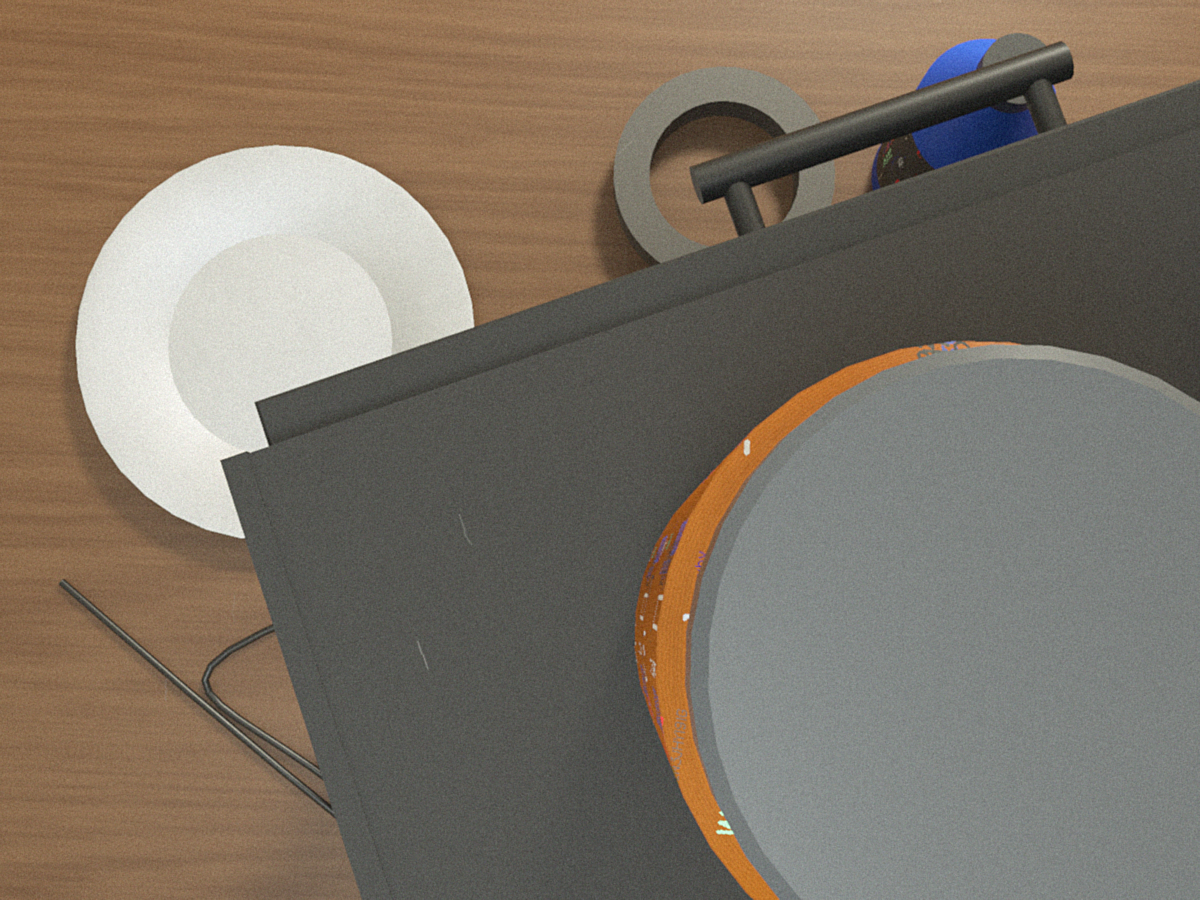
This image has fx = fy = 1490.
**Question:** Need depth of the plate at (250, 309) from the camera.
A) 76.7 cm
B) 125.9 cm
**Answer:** A

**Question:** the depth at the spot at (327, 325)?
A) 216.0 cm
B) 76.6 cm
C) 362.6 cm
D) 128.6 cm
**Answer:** B

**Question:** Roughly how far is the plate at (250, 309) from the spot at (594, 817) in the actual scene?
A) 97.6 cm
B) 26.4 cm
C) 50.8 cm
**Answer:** C

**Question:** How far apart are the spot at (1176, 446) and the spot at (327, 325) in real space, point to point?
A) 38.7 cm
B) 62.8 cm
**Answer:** B

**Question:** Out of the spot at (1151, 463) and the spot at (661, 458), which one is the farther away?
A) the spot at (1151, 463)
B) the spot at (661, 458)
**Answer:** B

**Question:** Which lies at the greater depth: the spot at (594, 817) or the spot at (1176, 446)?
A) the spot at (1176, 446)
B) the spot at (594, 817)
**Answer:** B

